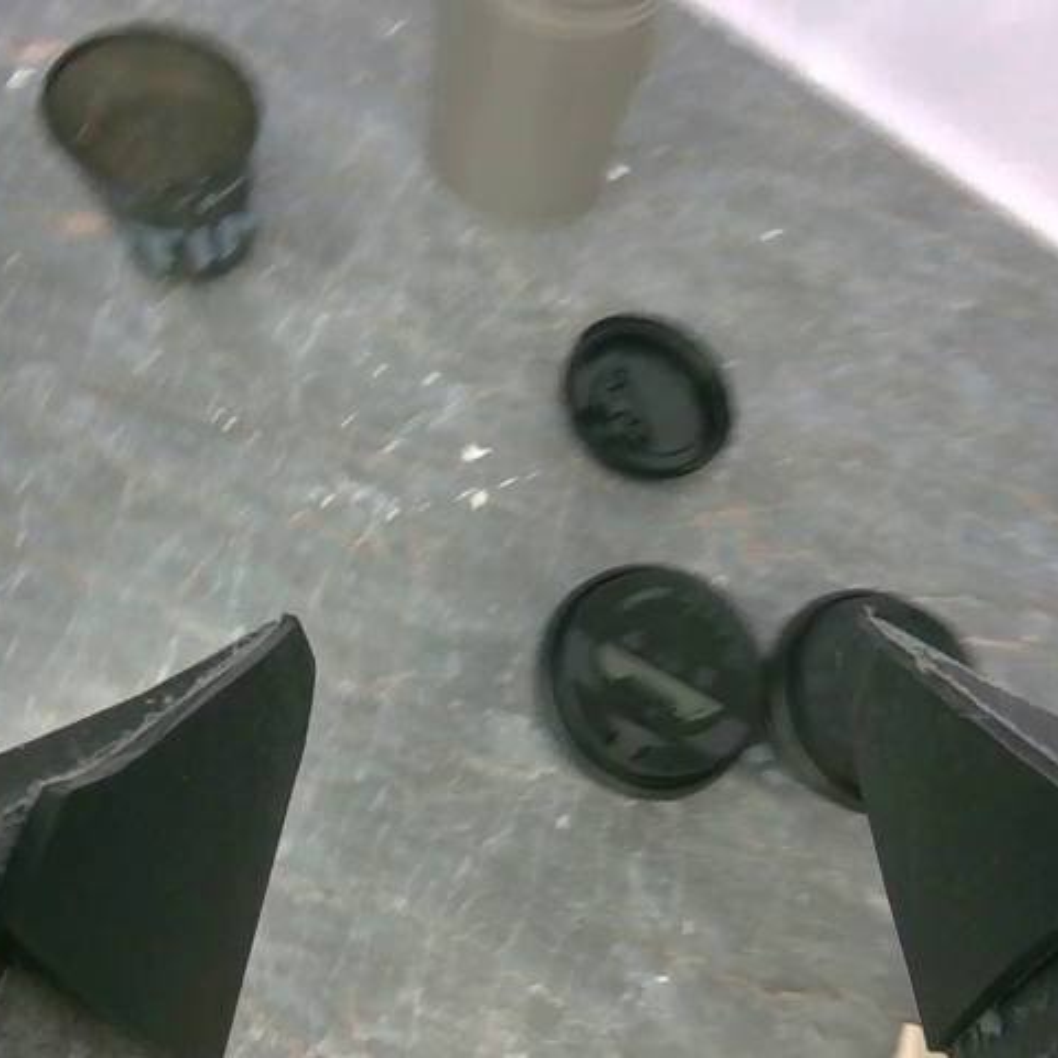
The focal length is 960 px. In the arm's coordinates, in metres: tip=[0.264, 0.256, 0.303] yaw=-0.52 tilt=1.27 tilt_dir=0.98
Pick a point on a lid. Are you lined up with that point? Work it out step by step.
Lid: at (649, 660)
Where the gripper would land if lowered straight down: (446, 811)
Offset right in the image ≈ 0.065 m
Offset up in the image ≈ 0.047 m
Image right, in the arm's axes = (cos(yaw), sin(yaw)) = (cos(-0.52), sin(-0.52)) = (0.868, -0.497)
Image up, in the arm's axes = (-sin(yaw), cos(yaw)) = (0.497, 0.868)
Move = offset right × image right + offset up × image up = 0.065 × (0.868, -0.497) + 0.047 × (0.497, 0.868) = (0.080, 0.008) m
Target = tip + move = (0.264, 0.256) + (0.080, 0.008) = (0.344, 0.264) m
Length of the move = √(0.080² + 0.008²) = 0.080 m
Lined up (within 0.02 m)? 0.080 ≥ 0.02, so no
